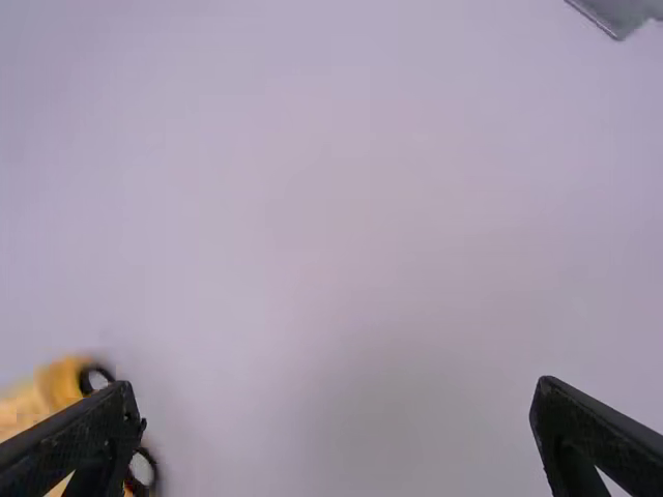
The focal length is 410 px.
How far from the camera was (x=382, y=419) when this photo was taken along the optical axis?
0.217m

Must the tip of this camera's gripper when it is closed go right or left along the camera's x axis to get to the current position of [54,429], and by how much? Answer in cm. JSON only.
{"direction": "left", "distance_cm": 4.9}

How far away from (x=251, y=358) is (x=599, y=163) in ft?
0.785

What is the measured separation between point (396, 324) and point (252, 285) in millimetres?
87

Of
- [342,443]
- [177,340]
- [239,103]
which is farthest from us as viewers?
[239,103]

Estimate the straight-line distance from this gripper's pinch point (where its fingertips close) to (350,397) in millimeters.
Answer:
134

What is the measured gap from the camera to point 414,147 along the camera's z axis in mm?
257

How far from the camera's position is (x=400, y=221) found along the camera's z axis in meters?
0.245

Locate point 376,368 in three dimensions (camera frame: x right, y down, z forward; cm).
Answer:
(2.4, 6.3, 22.4)

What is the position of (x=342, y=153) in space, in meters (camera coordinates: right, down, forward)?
(0.006, -0.063, 0.259)

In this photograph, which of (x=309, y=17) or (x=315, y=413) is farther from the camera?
(x=309, y=17)

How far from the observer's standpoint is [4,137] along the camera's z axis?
0.282m

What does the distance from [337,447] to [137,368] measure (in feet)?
0.403

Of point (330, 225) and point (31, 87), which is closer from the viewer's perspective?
point (330, 225)

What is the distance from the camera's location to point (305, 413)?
221 millimetres

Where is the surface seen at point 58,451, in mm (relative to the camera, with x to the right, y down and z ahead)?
(-47, 34, 69)

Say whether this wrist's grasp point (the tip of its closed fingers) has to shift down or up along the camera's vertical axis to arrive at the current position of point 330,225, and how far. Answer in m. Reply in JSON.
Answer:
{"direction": "up", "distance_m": 0.052}

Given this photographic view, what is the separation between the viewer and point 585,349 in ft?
0.719

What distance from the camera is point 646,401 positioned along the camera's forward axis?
21.0cm

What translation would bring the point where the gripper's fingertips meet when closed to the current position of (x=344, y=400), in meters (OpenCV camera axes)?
(0.006, 0.045, 0.126)

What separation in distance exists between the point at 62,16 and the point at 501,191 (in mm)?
344

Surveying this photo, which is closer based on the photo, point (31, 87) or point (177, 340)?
point (177, 340)

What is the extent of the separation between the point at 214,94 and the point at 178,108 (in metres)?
0.027

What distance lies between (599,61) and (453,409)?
0.792 feet

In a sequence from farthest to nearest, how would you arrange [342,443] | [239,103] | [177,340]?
1. [239,103]
2. [177,340]
3. [342,443]

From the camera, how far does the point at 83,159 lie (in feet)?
0.894

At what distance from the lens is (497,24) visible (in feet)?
0.907
